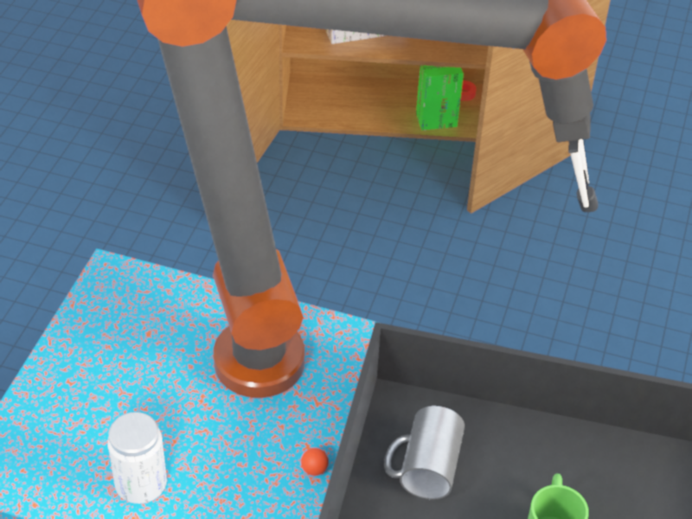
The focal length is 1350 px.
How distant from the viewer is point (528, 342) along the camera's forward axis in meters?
2.92

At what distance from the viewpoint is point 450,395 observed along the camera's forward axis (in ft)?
6.65

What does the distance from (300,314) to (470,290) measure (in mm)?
1159

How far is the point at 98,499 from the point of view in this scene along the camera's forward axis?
1.89 m

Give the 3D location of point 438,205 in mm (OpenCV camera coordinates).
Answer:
(219, -128, 3210)

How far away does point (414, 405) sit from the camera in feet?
6.61

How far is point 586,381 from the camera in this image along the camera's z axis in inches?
76.46

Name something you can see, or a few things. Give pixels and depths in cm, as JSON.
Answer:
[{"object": "jar", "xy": [137, 458], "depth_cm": 180.7}, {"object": "mug", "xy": [429, 453], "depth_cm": 186.6}]

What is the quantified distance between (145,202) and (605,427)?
151.6 centimetres

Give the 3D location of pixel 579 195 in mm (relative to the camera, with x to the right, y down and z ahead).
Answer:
(347, -95, 2001)

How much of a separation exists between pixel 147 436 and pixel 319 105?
5.738 ft

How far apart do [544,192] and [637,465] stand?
1381 millimetres

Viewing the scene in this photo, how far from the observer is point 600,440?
197.9cm

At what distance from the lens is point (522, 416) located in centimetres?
200.5

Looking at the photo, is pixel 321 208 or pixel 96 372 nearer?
pixel 96 372

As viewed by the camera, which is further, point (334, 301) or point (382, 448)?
point (334, 301)

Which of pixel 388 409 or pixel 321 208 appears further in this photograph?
pixel 321 208

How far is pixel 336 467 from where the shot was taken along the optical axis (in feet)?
5.88
